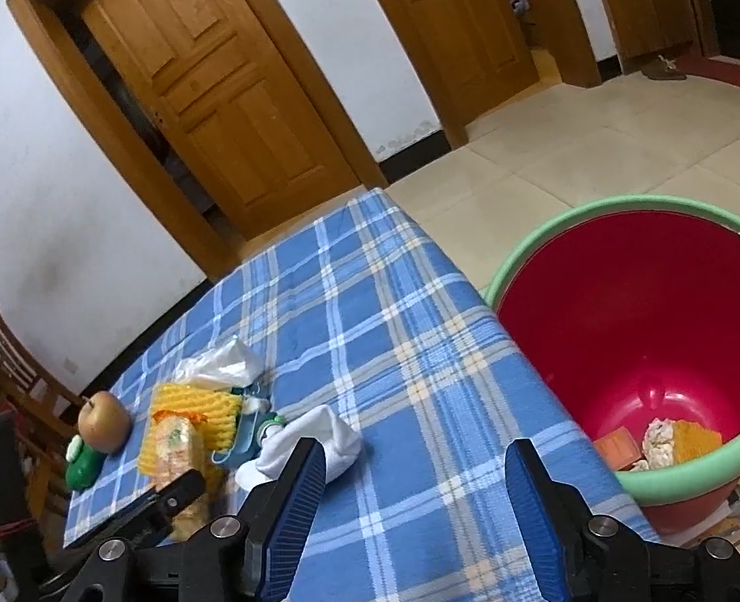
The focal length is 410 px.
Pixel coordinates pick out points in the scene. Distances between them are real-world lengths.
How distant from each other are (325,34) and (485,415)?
1.752 m

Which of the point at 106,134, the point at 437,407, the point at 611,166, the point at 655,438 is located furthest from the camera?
the point at 106,134

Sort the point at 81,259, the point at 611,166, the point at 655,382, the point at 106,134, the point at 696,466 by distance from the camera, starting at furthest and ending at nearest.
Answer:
the point at 81,259, the point at 106,134, the point at 611,166, the point at 655,382, the point at 696,466

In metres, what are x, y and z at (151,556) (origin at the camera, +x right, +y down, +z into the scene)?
(-0.051, 0.054, 0.068)

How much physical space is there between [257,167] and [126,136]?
73.5 cm

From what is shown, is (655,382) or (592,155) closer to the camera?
(655,382)

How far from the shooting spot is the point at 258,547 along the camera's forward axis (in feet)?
0.228

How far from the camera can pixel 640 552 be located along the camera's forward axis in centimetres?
5.5

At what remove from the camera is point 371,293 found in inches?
13.25

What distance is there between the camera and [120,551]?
63 millimetres

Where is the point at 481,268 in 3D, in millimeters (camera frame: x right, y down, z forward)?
(322, -97, 1166)

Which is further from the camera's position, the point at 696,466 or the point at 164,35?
the point at 164,35

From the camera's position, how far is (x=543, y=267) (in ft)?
1.051

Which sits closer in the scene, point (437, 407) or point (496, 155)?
point (437, 407)

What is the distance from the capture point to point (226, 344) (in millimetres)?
296

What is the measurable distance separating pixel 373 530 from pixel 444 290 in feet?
0.566

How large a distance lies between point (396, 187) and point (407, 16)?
0.824 meters

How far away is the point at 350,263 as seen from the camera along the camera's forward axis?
0.388 m

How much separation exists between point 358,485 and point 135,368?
0.447 meters

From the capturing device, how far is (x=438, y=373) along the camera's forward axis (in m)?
0.241

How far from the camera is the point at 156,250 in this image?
5.925ft

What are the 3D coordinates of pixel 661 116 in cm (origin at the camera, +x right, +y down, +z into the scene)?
(118.9, -82.8, 127.9)

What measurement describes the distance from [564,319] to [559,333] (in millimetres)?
14
